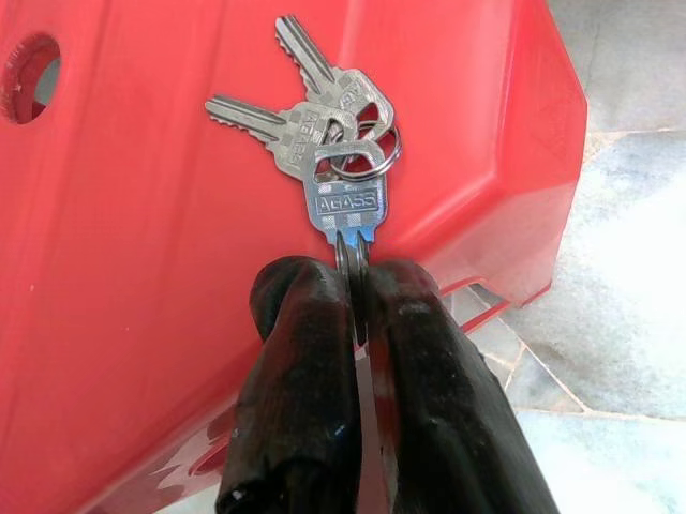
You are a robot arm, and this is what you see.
Operator: Give me the direct distance from point (28, 412) to point (613, 463). [m] Digits only.
Robot: 0.503
Operator: What's the distance between point (679, 425) and point (402, 304) (m)? Digits only.
Robot: 0.497
Operator: Can you tell how far point (402, 304) is from the camera (m)? Digits only.
Robot: 0.072
Operator: Which is nearer in depth, point (415, 337) or point (28, 412)?
Robot: point (415, 337)
Operator: In this image, which is closer: point (613, 463) or point (54, 58)?
Robot: point (54, 58)
Operator: What's the distance from my viewpoint to point (490, 73) (m)? Digits only.
Robot: 0.102
Operator: how far away is point (679, 425) from the camera in this shot
[m] Digits only.
Robot: 0.417
